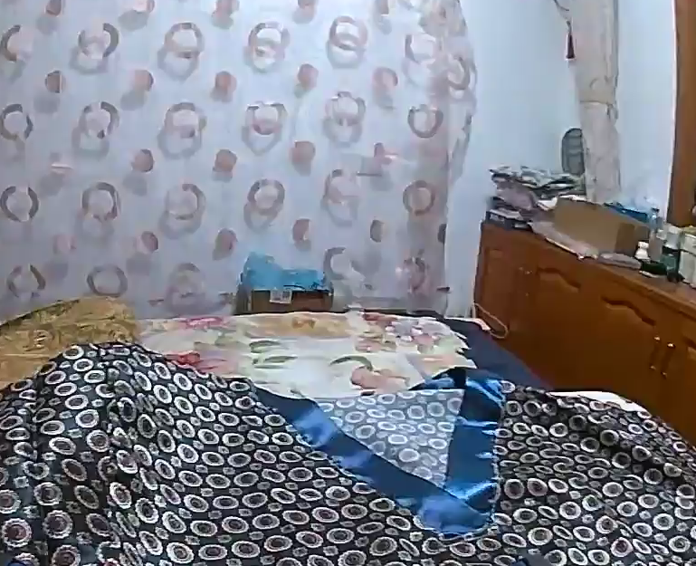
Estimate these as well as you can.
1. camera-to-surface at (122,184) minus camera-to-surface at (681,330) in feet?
1.8 feet.
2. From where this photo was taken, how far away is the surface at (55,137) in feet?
5.9 feet.
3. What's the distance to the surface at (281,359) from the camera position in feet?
4.0 feet.
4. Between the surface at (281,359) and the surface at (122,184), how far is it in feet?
3.6 feet.
